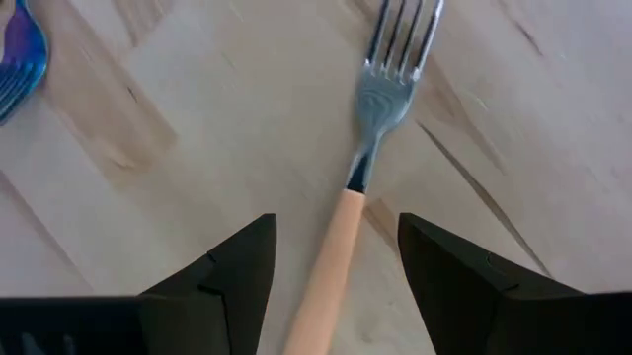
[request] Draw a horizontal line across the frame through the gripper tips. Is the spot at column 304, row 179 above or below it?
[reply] above
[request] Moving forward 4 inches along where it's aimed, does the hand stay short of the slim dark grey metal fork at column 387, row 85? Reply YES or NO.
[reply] NO
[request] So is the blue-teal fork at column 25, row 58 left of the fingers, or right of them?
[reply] left
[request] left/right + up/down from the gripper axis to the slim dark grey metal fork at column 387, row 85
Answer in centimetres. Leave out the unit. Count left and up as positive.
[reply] -2.1, 4.4
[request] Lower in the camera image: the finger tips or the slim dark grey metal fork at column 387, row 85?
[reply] the finger tips
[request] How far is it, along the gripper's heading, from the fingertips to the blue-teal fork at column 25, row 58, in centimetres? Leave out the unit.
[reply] 7.6
